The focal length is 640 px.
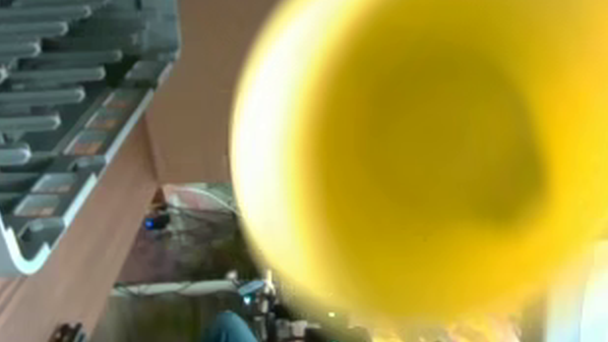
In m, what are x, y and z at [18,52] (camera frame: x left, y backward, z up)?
(0.188, -0.430, 0.078)

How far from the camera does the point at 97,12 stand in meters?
0.63

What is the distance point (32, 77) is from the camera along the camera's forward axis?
1.717 feet

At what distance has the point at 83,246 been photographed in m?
0.72

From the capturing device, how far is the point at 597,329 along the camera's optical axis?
15.34 inches

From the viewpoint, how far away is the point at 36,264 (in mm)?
388

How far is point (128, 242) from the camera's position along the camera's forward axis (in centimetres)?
86.9

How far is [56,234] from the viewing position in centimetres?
42.1

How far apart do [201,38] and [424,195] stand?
785 millimetres

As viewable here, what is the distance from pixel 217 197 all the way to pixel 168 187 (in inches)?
63.86

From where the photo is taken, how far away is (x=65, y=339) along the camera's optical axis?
0.64 metres

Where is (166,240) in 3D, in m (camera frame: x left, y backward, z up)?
(0.584, -2.746, -0.301)

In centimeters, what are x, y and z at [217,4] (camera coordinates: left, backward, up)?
(11.5, -87.7, 22.4)

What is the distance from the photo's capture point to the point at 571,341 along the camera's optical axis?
1.296 feet
